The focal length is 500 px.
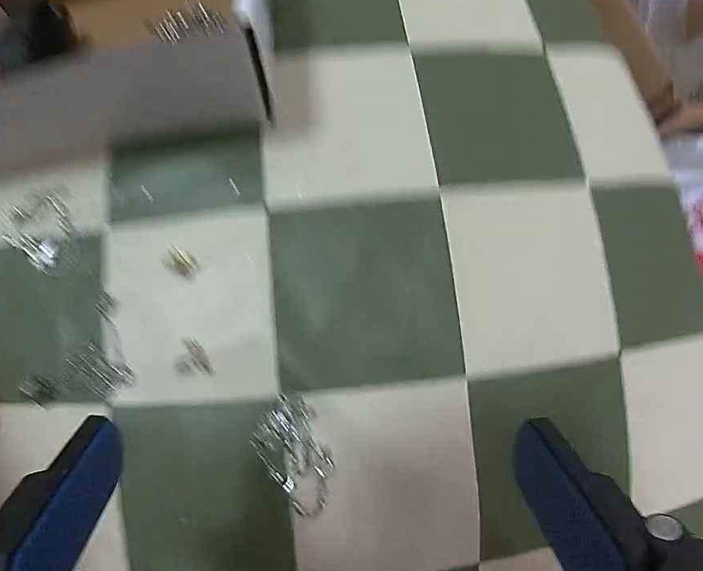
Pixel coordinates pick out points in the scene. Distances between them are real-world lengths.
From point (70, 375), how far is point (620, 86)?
303 mm

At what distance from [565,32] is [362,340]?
19.7 centimetres

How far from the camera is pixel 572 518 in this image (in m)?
0.079

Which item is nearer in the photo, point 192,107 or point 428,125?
point 192,107

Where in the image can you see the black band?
(33, 36)

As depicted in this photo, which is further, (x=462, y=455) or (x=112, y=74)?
(x=462, y=455)

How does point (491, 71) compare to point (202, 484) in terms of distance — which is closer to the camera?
point (202, 484)

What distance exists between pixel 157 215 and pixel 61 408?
0.095m

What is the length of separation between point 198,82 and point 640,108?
217 mm

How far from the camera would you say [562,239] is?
204mm

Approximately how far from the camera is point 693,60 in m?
0.565

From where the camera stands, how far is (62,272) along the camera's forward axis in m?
0.197

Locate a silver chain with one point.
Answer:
[184,23]

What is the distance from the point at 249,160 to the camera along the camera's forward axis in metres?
0.209

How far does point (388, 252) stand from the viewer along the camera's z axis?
7.93 inches

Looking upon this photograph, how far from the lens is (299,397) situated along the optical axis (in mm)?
189

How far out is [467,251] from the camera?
0.202m

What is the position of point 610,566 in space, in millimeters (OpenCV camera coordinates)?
(43, 46, 64)

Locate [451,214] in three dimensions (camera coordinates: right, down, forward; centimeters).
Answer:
(4.2, -2.9, 20.5)
